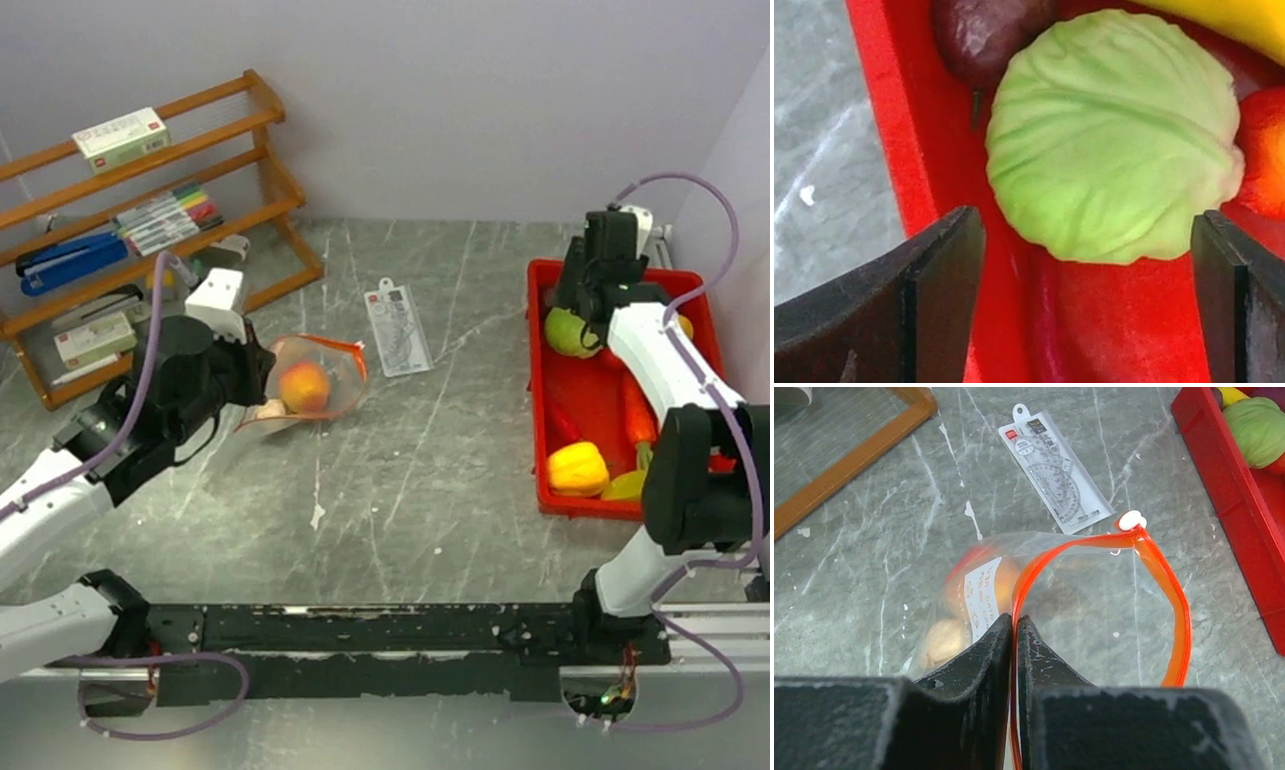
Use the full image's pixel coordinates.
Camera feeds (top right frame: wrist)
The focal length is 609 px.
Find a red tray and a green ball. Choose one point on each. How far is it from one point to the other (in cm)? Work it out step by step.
Red tray: at (879, 53), depth ≈ 21.7 cm
Green ball: at (1113, 134), depth ≈ 20.4 cm
Difference in the image plane ≈ 8.9 cm
Depth difference = 21.7 - 20.4 = 1.3 cm
Straight-line distance = √(difference in the image plane² + depth difference²) = √(8.9² + 1.3²) = 9.0 cm
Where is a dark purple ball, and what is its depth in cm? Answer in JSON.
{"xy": [992, 5], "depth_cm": 23.9}
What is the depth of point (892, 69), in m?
0.217
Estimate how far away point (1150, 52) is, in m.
0.212
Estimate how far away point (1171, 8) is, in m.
0.266
